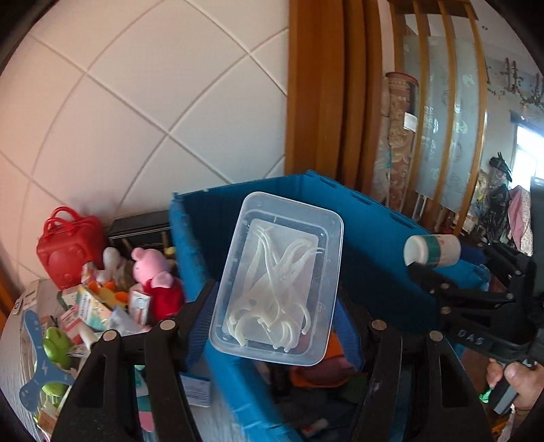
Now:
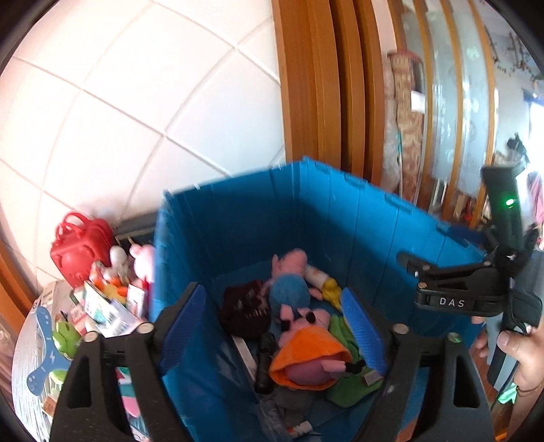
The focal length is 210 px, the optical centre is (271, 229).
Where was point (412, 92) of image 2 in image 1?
[406, 113]
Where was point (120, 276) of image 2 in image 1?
[115, 280]
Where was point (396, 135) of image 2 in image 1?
[386, 152]
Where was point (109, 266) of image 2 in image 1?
[102, 268]
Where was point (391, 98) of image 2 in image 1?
[386, 116]
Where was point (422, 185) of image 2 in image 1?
[406, 200]
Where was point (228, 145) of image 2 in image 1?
[230, 150]
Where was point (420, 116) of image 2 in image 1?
[411, 136]
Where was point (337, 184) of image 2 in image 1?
[343, 199]
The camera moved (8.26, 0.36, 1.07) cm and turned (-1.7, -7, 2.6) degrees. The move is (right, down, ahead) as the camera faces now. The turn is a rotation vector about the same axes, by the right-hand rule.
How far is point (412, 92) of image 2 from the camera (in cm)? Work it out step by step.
Match in image 1: (406, 113)
Lens distortion: too large to triangulate
Depth by eye ≈ 69.4 cm
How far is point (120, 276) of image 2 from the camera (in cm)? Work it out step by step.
Match in image 1: (115, 280)
Lens distortion: too large to triangulate
Depth by eye ≈ 50.5 cm
